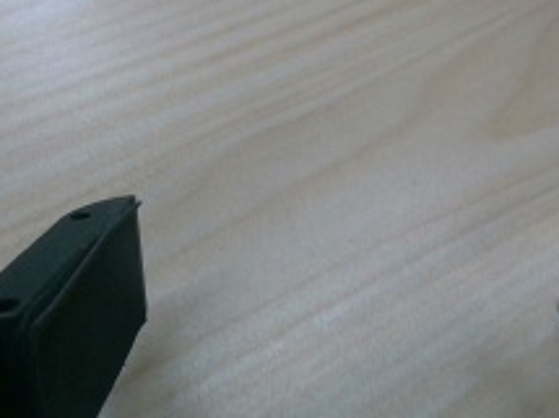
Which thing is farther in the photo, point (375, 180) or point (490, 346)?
point (375, 180)

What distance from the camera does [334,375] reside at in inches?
4.27

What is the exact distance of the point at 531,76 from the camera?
15.2 centimetres

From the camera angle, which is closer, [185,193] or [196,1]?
[185,193]

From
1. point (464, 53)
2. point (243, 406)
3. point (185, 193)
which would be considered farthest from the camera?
point (464, 53)

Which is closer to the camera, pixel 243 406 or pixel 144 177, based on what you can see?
pixel 243 406

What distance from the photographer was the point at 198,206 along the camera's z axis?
128 mm

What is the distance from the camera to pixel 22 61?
0.150 meters

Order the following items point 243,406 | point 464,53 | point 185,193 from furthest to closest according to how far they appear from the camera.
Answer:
point 464,53
point 185,193
point 243,406

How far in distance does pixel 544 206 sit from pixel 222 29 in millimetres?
98

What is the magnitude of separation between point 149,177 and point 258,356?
4.9cm

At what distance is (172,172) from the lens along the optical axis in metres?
0.132

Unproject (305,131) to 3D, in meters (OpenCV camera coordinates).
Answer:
(0.007, -0.019, 0.139)

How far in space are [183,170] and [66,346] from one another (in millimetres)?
68

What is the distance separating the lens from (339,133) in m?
0.139

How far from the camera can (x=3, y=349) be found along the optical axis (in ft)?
0.207

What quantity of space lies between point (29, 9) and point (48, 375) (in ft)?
0.424

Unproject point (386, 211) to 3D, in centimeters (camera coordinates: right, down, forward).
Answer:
(2.5, 0.1, 12.8)

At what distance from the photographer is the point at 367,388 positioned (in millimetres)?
107

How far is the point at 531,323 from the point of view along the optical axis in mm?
114

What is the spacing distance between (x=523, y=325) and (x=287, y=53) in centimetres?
9.2

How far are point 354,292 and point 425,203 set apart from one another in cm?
2.8

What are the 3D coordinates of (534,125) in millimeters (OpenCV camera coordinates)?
(66, -22, 142)
